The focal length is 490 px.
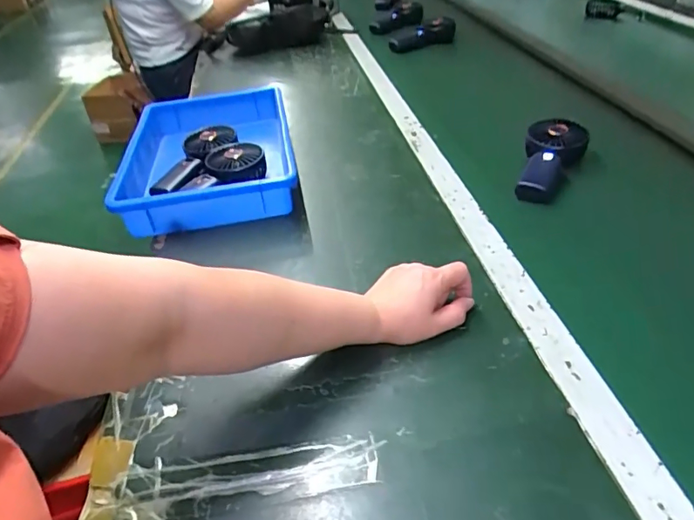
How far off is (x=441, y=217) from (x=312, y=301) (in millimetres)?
287

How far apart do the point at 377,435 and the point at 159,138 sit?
756 mm

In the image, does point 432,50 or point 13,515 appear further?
point 432,50

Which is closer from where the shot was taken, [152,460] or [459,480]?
[459,480]

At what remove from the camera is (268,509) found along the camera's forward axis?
1.209 ft

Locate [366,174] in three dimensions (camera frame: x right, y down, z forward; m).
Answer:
(0.030, -0.133, 0.766)

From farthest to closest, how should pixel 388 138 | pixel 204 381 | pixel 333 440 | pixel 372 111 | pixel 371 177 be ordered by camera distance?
pixel 372 111
pixel 388 138
pixel 371 177
pixel 204 381
pixel 333 440

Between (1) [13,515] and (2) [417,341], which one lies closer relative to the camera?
(1) [13,515]

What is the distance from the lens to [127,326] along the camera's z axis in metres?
0.300

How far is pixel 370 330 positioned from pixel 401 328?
0.031 m

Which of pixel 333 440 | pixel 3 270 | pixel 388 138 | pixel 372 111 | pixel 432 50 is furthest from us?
pixel 432 50

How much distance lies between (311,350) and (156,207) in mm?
330

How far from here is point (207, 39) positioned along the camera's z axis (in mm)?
1595

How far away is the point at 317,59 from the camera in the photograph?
4.467 ft

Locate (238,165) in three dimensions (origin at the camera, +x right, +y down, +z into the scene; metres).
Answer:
(-0.162, -0.141, 0.739)

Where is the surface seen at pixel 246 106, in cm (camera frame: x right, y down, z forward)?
(-19.2, -29.1, 94.2)

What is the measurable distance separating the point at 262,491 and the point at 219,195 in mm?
394

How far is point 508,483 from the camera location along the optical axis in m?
0.361

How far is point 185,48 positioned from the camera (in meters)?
1.654

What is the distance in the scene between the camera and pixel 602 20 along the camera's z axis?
4.575 feet

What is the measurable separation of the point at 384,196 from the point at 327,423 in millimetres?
367

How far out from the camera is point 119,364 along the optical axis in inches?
11.95

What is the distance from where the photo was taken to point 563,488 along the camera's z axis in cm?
35.1
